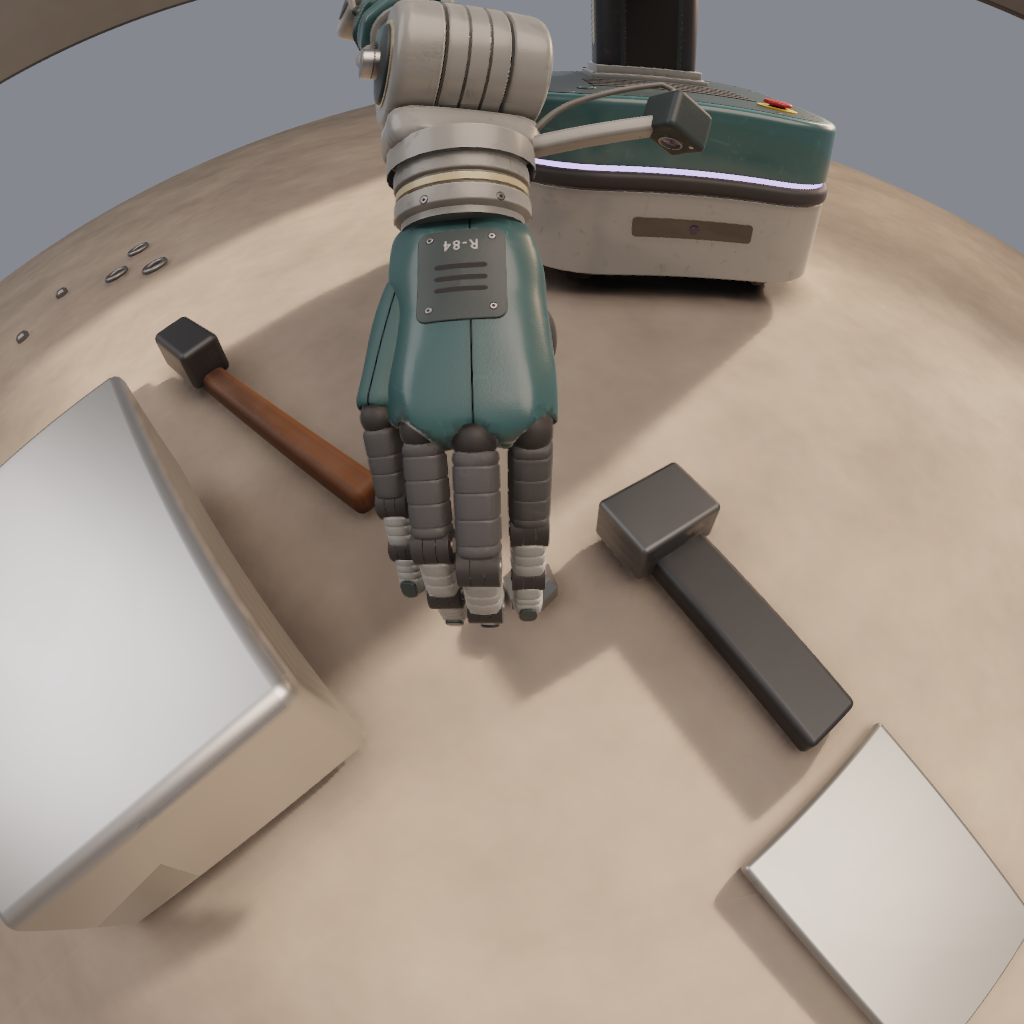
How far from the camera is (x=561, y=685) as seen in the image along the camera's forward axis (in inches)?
11.76

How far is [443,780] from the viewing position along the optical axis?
0.873 ft

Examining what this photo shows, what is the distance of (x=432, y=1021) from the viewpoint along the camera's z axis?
0.580 ft

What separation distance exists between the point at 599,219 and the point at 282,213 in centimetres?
79.4

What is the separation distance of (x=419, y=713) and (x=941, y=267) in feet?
3.805

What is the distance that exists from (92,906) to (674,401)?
554 mm

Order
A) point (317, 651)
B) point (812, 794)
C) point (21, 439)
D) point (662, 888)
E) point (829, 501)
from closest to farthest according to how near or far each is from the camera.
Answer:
point (662, 888) → point (812, 794) → point (317, 651) → point (829, 501) → point (21, 439)

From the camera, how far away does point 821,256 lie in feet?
2.193

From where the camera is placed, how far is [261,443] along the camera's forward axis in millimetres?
448

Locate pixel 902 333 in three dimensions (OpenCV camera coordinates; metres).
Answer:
(0.523, -0.239, 0.531)

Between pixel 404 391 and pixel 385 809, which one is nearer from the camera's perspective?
pixel 404 391

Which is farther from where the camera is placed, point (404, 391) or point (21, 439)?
point (21, 439)

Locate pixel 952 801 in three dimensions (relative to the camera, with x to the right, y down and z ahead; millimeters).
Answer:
(288, 189, 215)

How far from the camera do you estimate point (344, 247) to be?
728 mm

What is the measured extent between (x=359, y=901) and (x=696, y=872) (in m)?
0.185

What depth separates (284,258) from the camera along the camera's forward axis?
2.401 ft

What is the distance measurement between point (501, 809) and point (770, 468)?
1.079 ft

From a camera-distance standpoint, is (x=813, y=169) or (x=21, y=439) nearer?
(x=813, y=169)

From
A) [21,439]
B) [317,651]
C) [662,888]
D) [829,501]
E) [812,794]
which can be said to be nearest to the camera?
[662,888]

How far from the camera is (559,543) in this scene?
0.362m

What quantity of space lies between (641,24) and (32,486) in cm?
82.0

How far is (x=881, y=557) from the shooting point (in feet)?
1.096

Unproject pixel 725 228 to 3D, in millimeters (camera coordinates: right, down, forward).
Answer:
(233, -310, 478)
